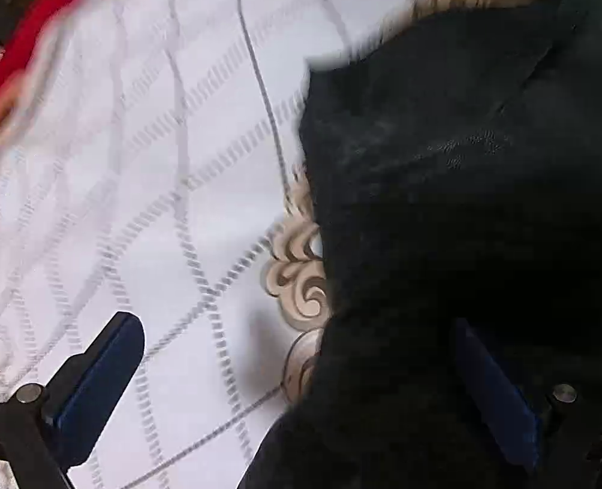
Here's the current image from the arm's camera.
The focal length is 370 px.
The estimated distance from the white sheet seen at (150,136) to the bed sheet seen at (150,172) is 28mm.
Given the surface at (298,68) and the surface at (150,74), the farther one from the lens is the surface at (150,74).
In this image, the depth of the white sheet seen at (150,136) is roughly 225mm.
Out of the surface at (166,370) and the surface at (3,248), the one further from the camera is the surface at (3,248).
